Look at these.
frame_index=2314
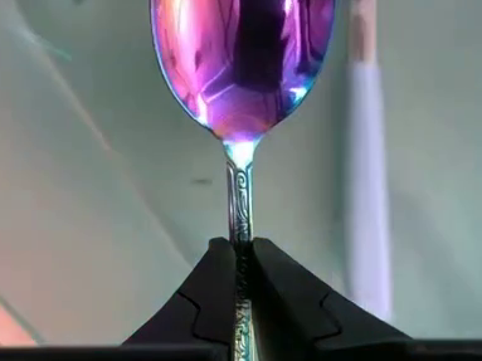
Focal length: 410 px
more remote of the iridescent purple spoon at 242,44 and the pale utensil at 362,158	The pale utensil
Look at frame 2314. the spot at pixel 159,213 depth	14.5 cm
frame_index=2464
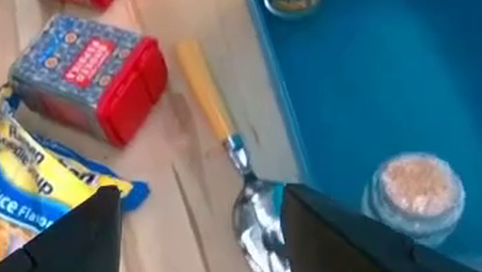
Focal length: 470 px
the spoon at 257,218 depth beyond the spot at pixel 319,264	18.0 cm
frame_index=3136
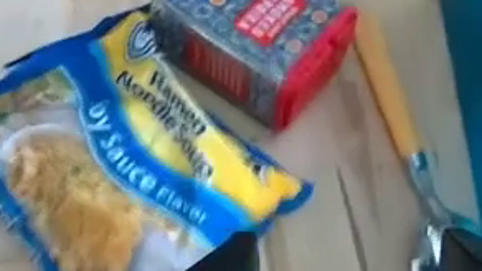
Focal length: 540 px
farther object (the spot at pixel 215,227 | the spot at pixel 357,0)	The spot at pixel 357,0
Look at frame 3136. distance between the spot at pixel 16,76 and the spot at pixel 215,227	11.8 cm
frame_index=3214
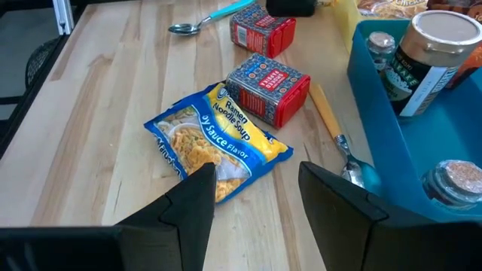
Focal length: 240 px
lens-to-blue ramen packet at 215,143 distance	25.3 cm
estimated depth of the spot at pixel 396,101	27.5 cm
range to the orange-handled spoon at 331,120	29.8 cm
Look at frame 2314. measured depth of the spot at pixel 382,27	12.2 cm
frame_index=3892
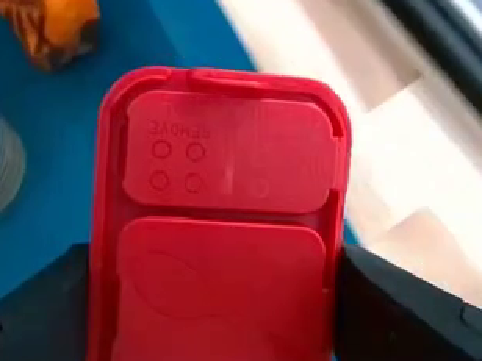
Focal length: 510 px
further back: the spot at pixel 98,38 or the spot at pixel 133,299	The spot at pixel 98,38
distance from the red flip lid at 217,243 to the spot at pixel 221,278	0.7 cm
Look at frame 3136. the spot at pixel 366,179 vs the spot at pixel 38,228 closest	The spot at pixel 38,228
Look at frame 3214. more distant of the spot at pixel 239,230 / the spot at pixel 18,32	The spot at pixel 18,32
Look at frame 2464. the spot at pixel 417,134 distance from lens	29.6 cm
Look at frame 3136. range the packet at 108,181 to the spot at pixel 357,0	18.9 cm
